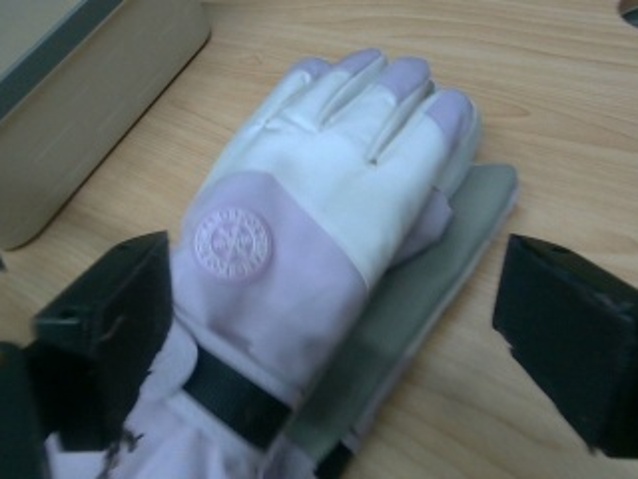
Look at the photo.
Q: What is the depth separation between pixel (140, 374) and pixel (256, 382), the farther of the two? Use a full sentence.
A: Measured from the camera, pixel (256, 382) sits behind pixel (140, 374) by 0.054 meters.
Q: I need to know if pixel (10, 134) is closer than 0.5 meters to the camera.
A: Yes.
Q: Is pixel (148, 390) at a shallower depth than pixel (66, 258)?
A: Yes.
